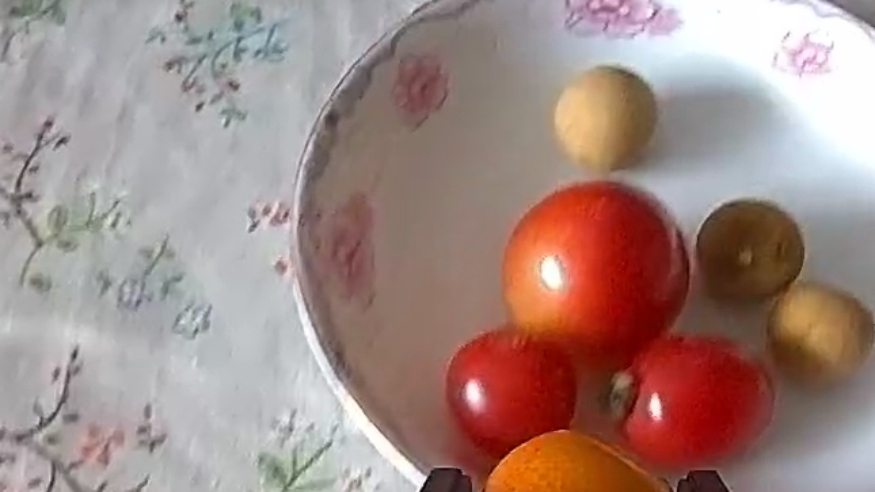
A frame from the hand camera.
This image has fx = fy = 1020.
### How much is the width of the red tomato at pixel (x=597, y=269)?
4.0 centimeters

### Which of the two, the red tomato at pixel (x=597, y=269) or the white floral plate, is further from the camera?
the white floral plate

